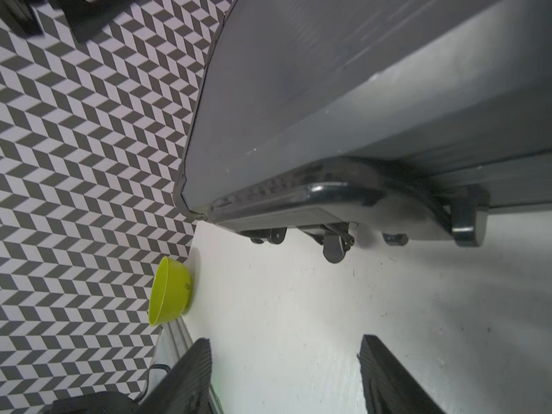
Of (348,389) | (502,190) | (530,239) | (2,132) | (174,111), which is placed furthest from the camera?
(174,111)

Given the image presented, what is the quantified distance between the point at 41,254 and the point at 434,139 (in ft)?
1.899

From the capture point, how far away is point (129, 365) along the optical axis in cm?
49.8

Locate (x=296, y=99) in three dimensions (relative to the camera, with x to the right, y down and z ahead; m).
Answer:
(0.008, -0.039, 0.093)

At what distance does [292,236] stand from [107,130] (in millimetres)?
437

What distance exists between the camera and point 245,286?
28.0 centimetres

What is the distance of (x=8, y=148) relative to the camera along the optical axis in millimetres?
357

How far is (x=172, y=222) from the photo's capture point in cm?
51.8

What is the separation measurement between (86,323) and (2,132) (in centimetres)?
35.4

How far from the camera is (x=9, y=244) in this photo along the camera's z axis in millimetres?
365

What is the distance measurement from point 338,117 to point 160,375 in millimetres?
98

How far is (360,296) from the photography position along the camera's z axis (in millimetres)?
162

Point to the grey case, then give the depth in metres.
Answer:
[318, 89], 0.084 metres

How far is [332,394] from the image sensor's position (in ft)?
0.513

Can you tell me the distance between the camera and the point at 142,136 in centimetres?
47.6

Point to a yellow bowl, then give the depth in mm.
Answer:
[171, 291], 370 mm

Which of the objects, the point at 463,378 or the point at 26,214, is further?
the point at 26,214

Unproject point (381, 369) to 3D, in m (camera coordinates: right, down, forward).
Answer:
(0.032, 0.047, 0.073)

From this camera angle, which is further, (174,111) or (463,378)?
(174,111)
